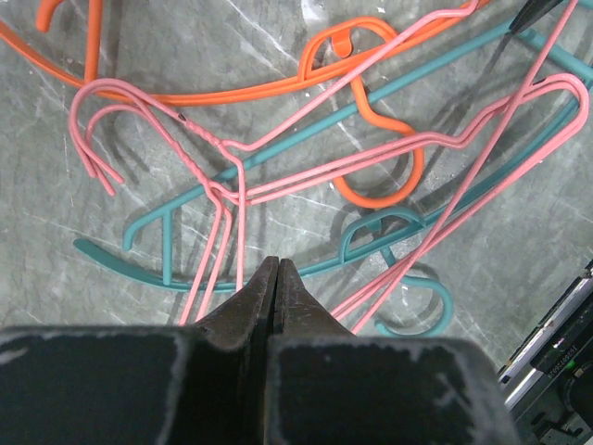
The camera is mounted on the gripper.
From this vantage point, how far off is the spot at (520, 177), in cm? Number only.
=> 24.8
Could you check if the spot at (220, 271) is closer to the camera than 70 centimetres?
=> yes
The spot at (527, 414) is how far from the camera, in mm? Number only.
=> 309
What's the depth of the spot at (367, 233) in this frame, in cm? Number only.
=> 26.3
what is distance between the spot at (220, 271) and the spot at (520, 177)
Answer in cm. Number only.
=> 22.4
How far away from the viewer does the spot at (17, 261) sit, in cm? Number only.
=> 27.7
